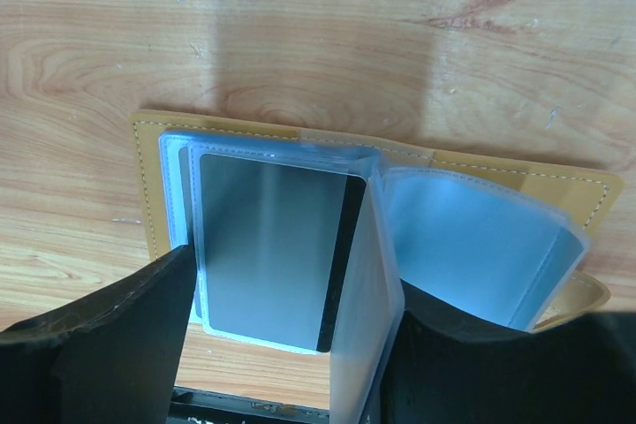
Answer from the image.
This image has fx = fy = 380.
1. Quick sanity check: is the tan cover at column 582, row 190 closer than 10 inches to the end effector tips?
Yes
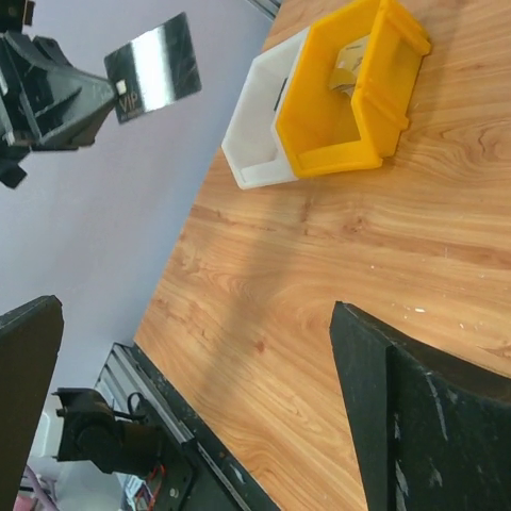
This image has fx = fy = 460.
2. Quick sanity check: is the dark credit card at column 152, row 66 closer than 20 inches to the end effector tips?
Yes
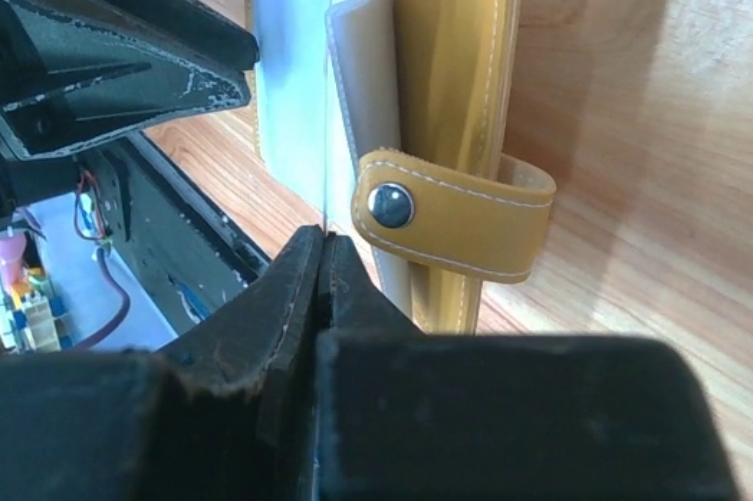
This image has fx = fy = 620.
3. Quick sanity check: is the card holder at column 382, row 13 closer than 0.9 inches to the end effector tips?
No
